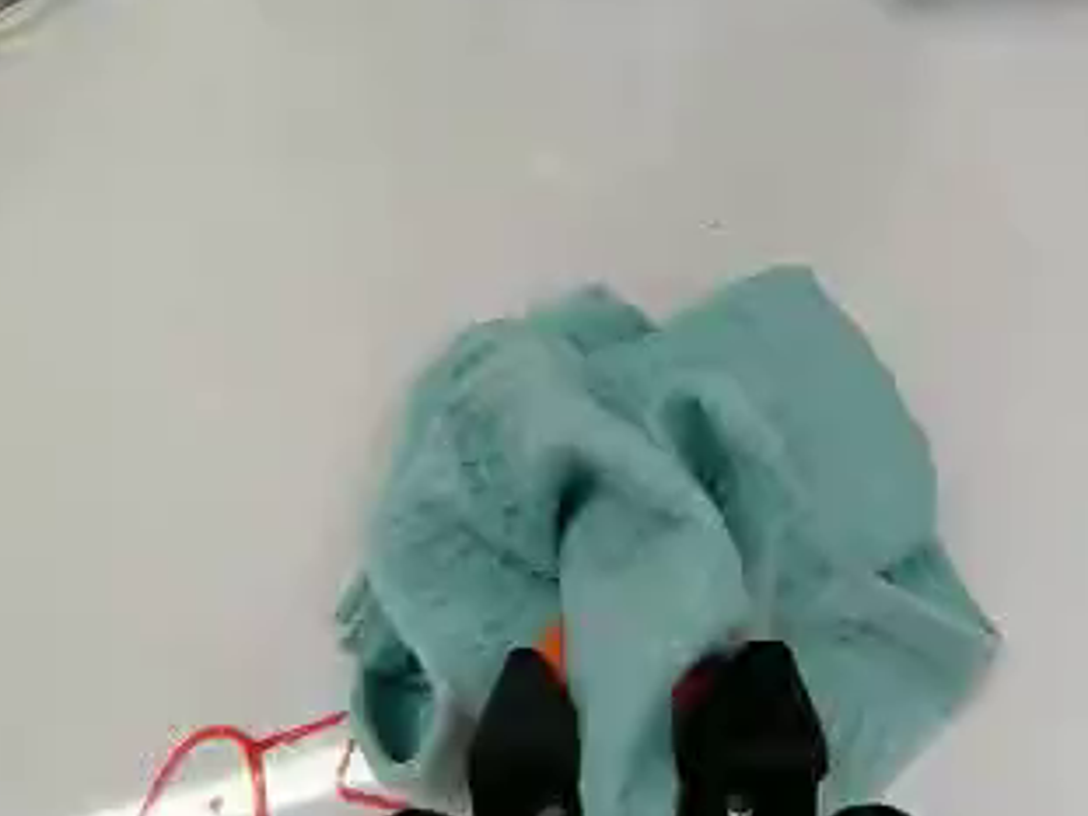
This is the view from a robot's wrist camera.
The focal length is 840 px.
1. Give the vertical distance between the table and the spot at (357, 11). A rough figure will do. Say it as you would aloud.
zero centimetres
